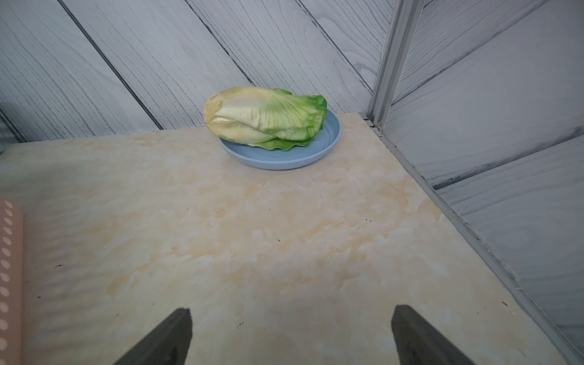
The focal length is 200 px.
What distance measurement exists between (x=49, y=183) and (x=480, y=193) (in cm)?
56.5

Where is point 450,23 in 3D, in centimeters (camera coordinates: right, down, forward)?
(22.1, -21.6, 27.9)

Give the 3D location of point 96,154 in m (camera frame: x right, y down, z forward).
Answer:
(-0.295, -0.054, 0.313)

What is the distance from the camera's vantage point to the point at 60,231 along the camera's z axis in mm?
220

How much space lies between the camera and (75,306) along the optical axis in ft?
0.565

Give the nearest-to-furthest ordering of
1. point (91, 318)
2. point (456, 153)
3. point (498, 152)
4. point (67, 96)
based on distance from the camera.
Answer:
point (91, 318)
point (498, 152)
point (456, 153)
point (67, 96)

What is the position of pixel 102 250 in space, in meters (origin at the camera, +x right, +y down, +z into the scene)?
(-0.189, 0.054, 0.205)

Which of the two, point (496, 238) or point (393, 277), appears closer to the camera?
point (393, 277)

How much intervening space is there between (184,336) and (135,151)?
12.76 inches

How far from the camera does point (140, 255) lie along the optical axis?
0.664 ft

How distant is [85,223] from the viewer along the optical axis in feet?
0.745

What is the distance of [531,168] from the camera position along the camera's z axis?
0.218 m

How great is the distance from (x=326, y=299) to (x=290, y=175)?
15.0cm

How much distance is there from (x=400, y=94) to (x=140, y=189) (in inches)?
17.13

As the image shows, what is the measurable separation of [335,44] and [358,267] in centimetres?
32.9

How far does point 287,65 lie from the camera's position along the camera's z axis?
34.7 cm

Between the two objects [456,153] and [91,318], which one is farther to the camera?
[456,153]

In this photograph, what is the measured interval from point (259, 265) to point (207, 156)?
7.36 inches

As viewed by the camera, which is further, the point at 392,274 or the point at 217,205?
the point at 217,205

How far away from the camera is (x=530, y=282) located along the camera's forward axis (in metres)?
0.222

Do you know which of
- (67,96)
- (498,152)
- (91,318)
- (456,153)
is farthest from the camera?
(67,96)

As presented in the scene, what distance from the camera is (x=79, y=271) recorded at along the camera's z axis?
192 mm

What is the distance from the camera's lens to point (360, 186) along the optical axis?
0.871 feet
